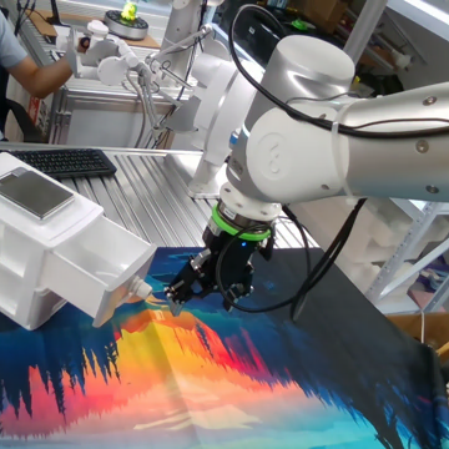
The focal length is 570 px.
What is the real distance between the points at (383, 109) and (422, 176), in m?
0.07
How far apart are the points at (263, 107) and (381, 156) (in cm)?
24.4
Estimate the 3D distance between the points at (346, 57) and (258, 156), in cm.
17.3
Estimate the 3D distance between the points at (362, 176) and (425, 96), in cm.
8.1
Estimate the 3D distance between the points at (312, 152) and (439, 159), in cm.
11.5
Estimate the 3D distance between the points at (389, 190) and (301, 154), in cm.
8.6
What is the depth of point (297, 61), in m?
0.64
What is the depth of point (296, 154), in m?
0.53
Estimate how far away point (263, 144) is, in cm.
56.1
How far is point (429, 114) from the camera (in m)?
0.44
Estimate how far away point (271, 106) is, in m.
0.68
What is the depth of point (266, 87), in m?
0.69
